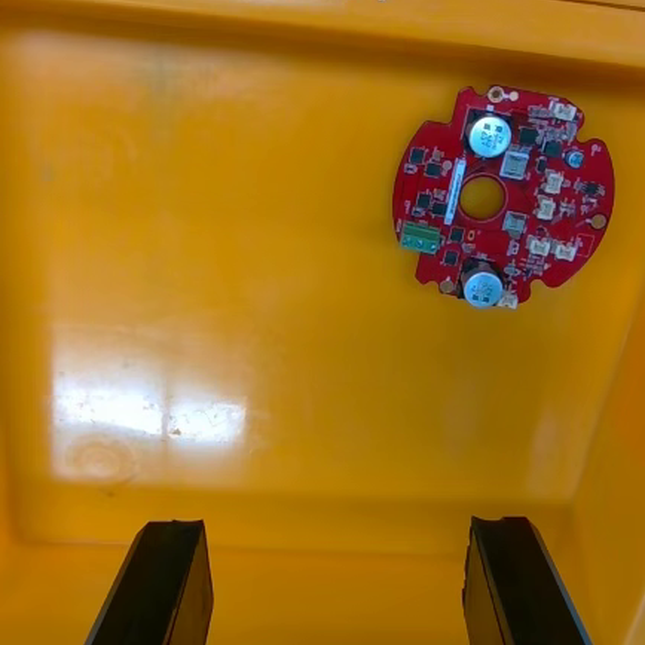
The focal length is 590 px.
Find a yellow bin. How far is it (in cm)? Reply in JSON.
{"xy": [211, 83], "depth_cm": 23.2}
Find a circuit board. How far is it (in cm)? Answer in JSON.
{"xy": [556, 202], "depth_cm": 24.3}
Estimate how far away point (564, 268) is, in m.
0.251
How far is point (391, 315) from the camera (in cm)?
27.3
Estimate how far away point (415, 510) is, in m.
0.317
